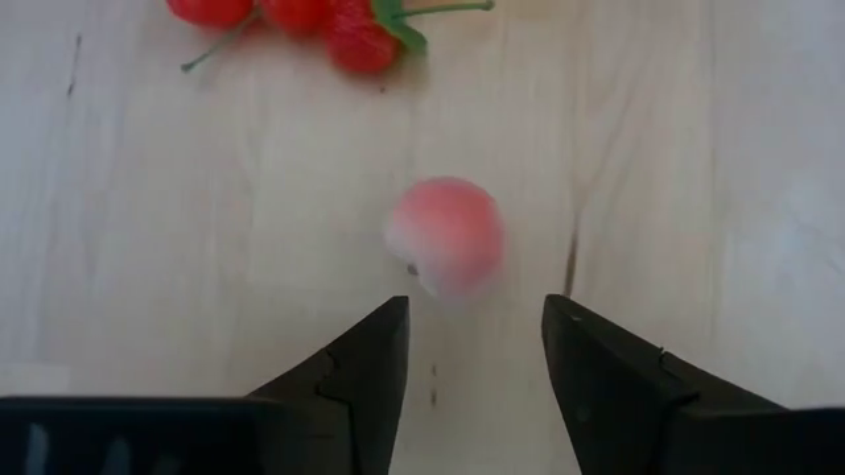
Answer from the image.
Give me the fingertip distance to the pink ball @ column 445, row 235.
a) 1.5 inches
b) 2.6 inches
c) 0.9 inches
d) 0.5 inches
c)
